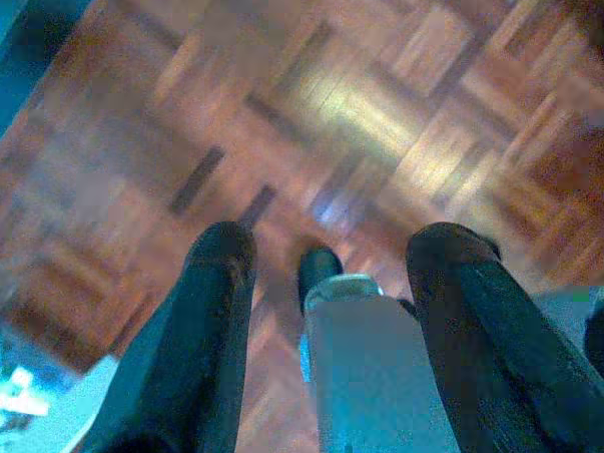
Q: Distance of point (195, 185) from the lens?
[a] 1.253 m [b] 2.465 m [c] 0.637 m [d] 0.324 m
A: [c]
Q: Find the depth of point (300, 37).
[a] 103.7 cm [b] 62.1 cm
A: [b]
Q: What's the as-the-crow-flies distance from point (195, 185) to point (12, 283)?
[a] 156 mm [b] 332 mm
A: [b]
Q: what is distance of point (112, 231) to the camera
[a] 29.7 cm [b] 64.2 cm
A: [b]
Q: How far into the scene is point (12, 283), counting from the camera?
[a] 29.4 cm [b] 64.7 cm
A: [b]
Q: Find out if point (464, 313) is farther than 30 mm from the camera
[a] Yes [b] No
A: [a]
